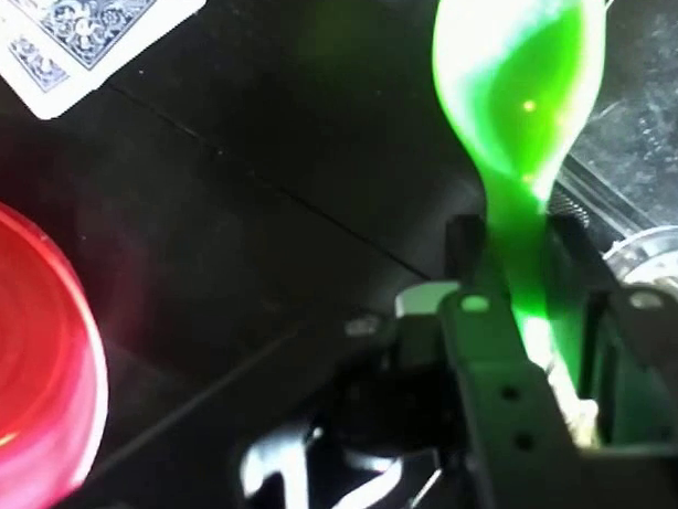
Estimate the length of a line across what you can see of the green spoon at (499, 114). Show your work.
True span ≈ 2.7 cm
Endpoints: (443, 108), (584, 123)
Apparent span = √((584 − 443)² + (123 − 108)²) = 142 px
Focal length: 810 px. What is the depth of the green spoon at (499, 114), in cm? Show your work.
Depth = focal length × true span ÷ apparent span = 810 × 2.7 ÷ 142 = 15.4 cm
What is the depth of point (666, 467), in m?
0.094
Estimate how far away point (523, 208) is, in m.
0.159
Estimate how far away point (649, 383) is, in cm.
10.6
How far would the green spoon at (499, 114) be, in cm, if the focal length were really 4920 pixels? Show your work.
Depth = focal length × true span ÷ apparent span = 4920 × 2.7 ÷ 142 = 93.5 cm
